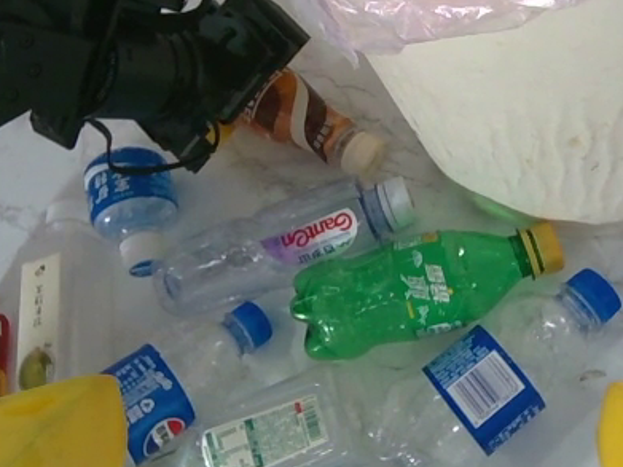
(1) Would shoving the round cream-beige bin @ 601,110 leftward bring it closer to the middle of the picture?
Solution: Yes.
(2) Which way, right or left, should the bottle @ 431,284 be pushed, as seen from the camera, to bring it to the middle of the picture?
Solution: Left.
